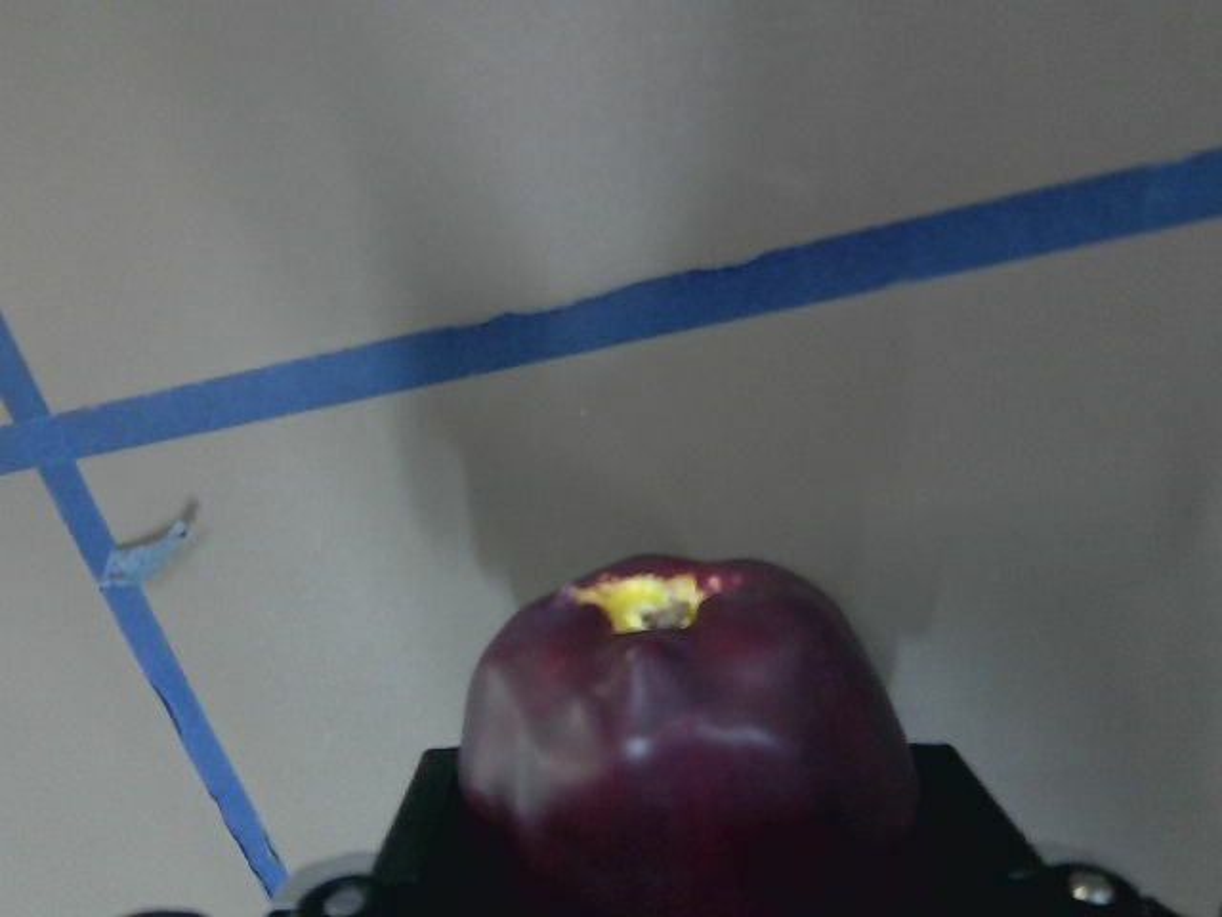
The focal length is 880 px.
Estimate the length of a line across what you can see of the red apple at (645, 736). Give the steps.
Physical size ≈ 7.3 cm
Opposite edges: (463, 736), (904, 736)
Apparent size = 904 - 463 = 441 px
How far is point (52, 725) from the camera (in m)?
0.21
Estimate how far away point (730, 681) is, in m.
0.13
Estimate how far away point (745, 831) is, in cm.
12.0
